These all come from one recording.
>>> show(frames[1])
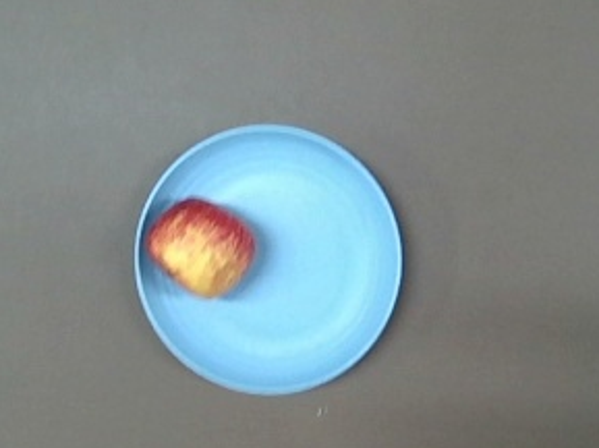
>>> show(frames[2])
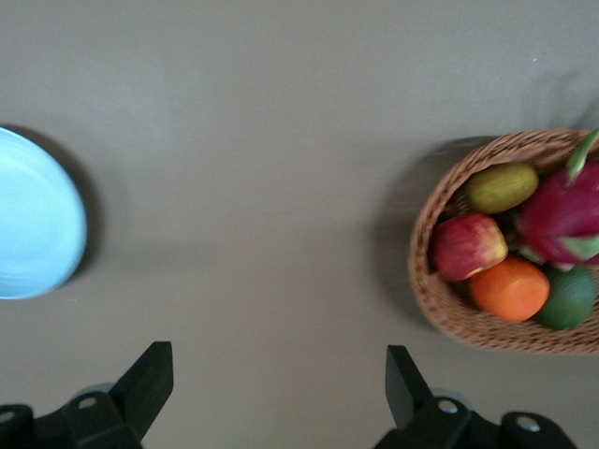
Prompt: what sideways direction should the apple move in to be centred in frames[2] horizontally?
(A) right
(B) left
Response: (B)

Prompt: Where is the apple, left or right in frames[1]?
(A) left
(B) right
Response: (A)

